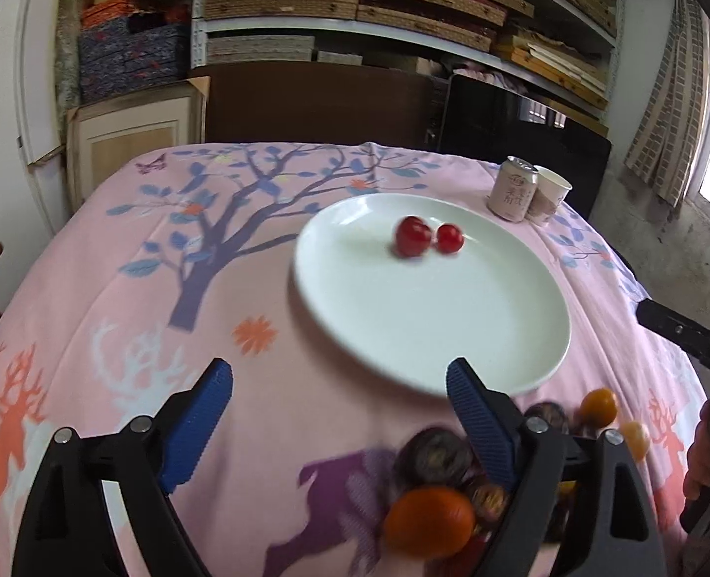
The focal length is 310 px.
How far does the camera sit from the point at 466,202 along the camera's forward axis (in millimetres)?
433

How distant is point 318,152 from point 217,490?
48.6cm

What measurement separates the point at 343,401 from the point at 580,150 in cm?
153.1

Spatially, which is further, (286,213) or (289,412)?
(286,213)

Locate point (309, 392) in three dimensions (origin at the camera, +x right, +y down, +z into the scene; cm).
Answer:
(-2.9, 6.8, 19.0)

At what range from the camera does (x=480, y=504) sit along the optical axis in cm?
12.9

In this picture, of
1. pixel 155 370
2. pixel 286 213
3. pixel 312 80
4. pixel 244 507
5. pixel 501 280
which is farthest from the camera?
pixel 312 80

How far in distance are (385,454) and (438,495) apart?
5.2 cm

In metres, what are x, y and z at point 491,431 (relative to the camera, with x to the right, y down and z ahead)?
(0.040, 0.041, 0.075)

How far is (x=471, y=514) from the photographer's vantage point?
112 millimetres

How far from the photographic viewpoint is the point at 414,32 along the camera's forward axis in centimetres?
80.4

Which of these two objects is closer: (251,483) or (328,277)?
(251,483)

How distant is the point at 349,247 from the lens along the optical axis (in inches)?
11.39

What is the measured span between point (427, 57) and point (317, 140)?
0.60 meters

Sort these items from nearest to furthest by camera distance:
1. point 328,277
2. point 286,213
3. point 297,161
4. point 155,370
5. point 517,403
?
point 155,370 < point 517,403 < point 328,277 < point 286,213 < point 297,161

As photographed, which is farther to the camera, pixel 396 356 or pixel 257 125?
pixel 257 125

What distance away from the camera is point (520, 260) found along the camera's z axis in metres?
0.30

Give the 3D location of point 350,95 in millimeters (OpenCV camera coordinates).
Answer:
(-8, -684, 928)

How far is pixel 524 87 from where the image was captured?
102.9 centimetres

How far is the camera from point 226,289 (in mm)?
241

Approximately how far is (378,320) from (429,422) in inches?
3.47

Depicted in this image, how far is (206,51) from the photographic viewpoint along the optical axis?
2.493 ft

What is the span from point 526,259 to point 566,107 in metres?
1.26
